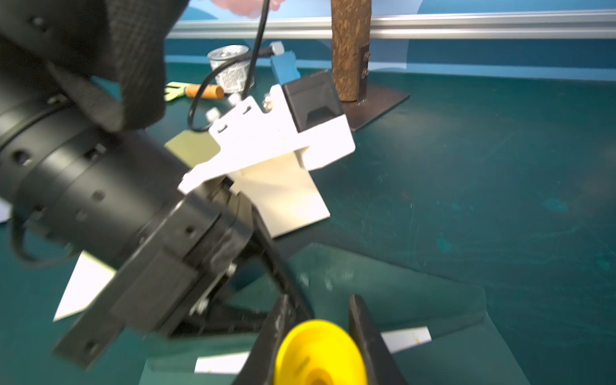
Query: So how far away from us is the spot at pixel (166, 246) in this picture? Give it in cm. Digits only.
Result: 9.6
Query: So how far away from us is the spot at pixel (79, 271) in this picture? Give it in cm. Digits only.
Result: 20.6
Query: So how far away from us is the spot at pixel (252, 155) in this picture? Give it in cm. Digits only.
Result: 12.2
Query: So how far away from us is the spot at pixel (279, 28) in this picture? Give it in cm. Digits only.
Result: 49.4
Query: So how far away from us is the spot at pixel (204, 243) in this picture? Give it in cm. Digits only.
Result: 10.5
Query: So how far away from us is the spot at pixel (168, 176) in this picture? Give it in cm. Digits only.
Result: 11.3
